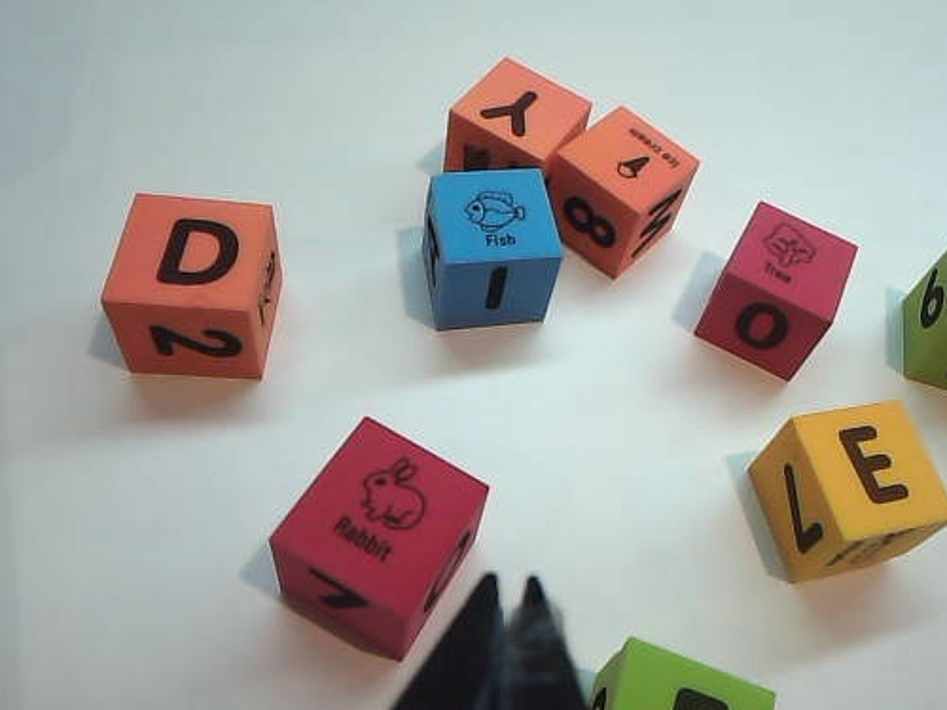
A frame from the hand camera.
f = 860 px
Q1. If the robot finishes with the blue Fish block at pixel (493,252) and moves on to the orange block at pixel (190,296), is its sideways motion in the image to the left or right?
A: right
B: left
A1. B

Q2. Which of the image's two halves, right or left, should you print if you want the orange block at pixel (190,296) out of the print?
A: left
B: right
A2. B

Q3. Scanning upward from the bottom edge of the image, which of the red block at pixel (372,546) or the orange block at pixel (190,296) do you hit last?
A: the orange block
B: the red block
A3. A

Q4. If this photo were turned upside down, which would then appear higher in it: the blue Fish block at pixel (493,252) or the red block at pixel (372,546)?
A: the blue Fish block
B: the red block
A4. B

